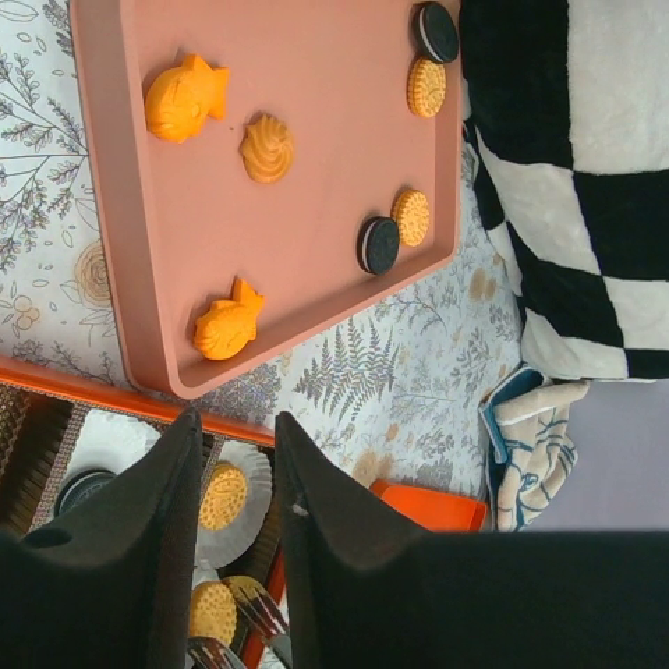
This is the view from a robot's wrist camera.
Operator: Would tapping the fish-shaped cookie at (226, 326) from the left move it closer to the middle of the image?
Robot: yes
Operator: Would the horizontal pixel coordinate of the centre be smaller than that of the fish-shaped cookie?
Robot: no
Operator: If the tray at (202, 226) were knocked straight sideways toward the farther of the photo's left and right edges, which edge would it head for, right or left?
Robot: right
